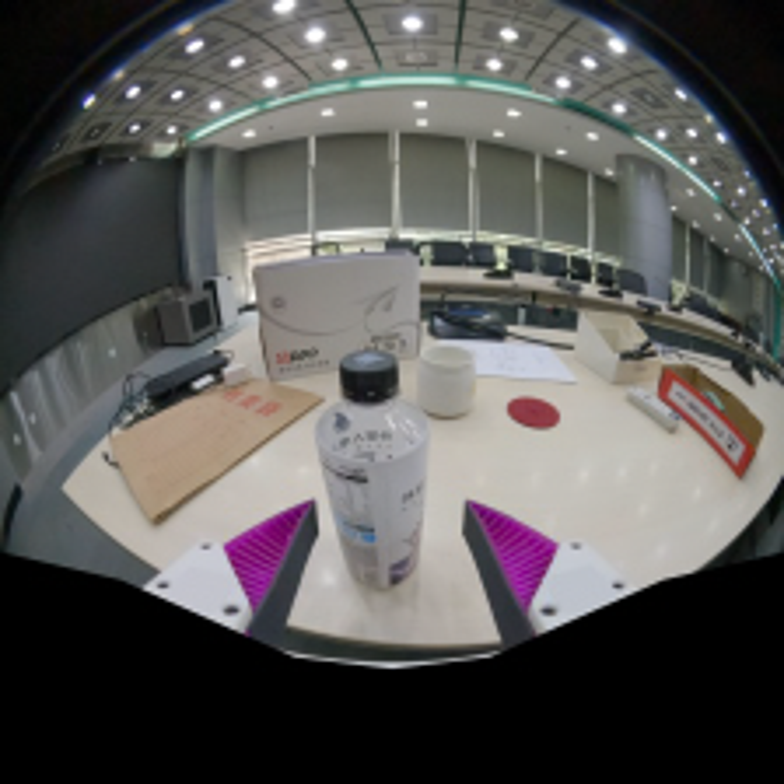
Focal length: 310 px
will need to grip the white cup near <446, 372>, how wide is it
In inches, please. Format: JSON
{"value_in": 3.2}
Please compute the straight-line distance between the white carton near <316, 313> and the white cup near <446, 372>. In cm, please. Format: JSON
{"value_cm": 26.9}
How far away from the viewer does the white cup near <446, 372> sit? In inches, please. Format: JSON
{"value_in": 16.4}
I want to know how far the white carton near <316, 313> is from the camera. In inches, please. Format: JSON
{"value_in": 21.0}
